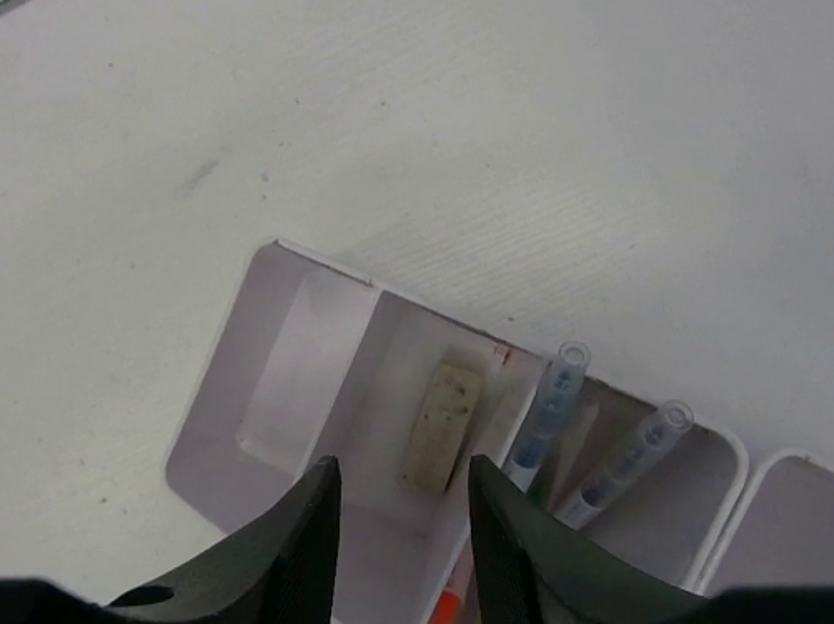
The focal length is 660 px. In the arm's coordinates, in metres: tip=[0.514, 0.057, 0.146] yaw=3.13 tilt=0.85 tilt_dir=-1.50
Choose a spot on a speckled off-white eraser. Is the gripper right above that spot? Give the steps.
Speckled off-white eraser: pixel (451, 398)
Spot straight below the gripper: (438, 412)
Error right in the picture ~ 0.006 m
Error up in the picture ~ 0.006 m
Picture right, in the arm's axes = (cos(yaw), sin(yaw)) = (cos(3.13), sin(3.13)) = (-1.000, 0.012)
Picture up, in the arm's axes = (-sin(yaw), cos(yaw)) = (-0.012, -1.000)
Move = error right * picture right + error up * picture up = 0.006 * (-1.000, 0.012) + 0.006 * (-0.012, -1.000) = (-0.006, -0.006) m
Goal = tip + move = (0.514, 0.057) + (-0.006, -0.006) = (0.508, 0.051) m
Distance to move = sqrt((-0.006)**2 + (-0.006)**2) = 0.008 m
Lined up (within 0.02 m)? 0.008 < 0.02, so yes
